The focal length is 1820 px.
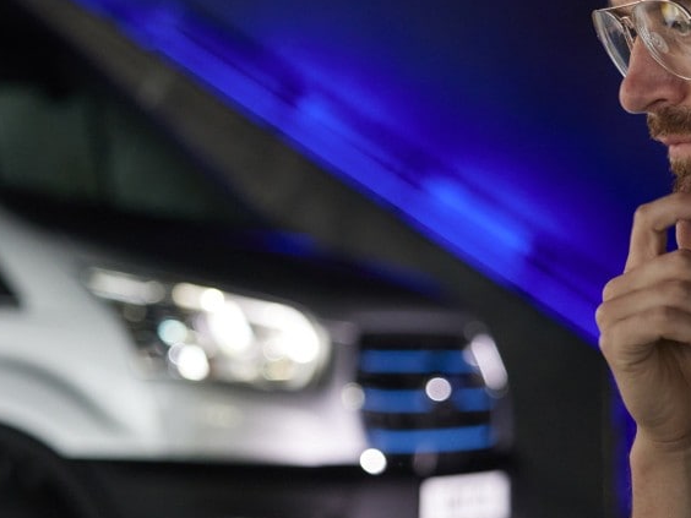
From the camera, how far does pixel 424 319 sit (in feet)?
13.8

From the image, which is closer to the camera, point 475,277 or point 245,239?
point 245,239

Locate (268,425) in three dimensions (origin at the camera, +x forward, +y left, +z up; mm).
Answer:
(3888, 164, -357)

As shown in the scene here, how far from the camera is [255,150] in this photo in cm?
764

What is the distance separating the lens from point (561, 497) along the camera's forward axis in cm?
677

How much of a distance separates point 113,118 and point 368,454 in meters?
1.10

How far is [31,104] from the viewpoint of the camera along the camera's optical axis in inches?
171

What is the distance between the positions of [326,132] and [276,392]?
3679mm

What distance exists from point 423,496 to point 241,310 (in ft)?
1.91

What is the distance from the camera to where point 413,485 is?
13.2 feet

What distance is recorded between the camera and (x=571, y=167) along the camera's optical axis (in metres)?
7.09

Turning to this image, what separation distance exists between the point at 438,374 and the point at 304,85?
10.9 ft

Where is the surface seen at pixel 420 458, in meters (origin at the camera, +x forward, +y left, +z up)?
(4.08, -0.17, -0.45)

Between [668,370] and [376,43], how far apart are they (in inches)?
224

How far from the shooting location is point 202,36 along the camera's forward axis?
291 inches

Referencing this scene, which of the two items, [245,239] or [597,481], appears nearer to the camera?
[245,239]

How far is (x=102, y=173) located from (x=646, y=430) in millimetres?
2857

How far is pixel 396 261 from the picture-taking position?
7416 millimetres

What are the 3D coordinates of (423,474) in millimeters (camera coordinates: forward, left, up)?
(4059, -174, -482)

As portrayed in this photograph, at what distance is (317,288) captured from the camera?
4.04 meters

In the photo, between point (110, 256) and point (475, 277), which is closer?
point (110, 256)
